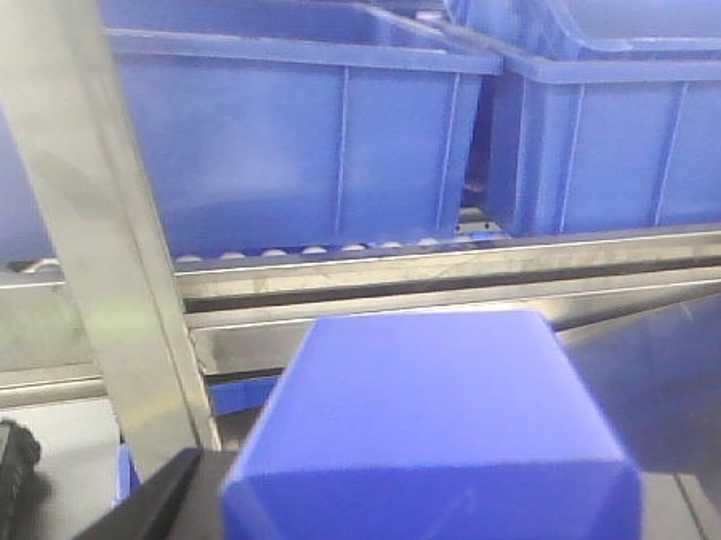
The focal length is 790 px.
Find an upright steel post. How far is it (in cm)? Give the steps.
Position in the image: (103, 239)
Edge pixels: (51, 240), (154, 201)
Apparent size = √((154 − 51)² + (240 − 201)²) = 110 px
Actual size ≈ 6.6 cm
Distance = focal length × actual size ÷ apparent size = 790 × 6.6 ÷ 110 = 47.4 cm
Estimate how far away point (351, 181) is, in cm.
67.6
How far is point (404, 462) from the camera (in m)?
0.082
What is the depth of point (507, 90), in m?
0.687
